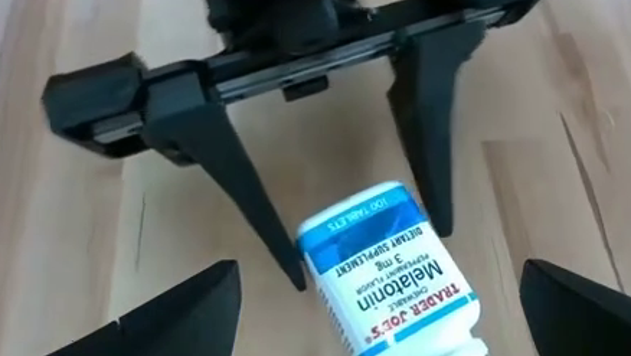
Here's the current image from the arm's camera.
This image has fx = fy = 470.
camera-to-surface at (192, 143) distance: 6.6 inches.
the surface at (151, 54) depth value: 10.8 inches.
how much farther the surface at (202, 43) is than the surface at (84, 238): 2.0 inches.
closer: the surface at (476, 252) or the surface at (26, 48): The surface at (476, 252).
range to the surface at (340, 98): 9.8 inches.
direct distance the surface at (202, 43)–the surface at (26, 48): 4.0 inches.
